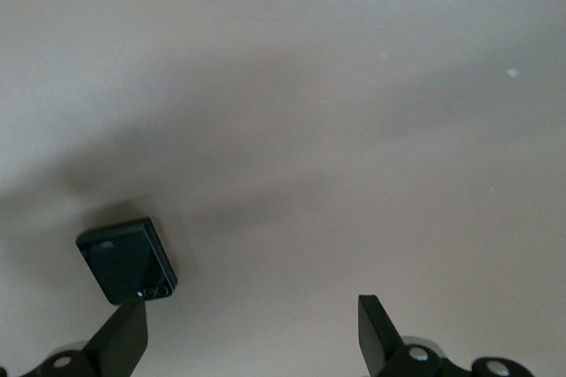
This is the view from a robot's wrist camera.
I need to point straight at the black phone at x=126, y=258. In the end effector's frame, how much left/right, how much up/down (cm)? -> Move the gripper 13 centimeters left and 4 centimeters down.
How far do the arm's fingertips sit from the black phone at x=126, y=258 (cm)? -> Around 21 centimeters to the black phone at x=126, y=258.
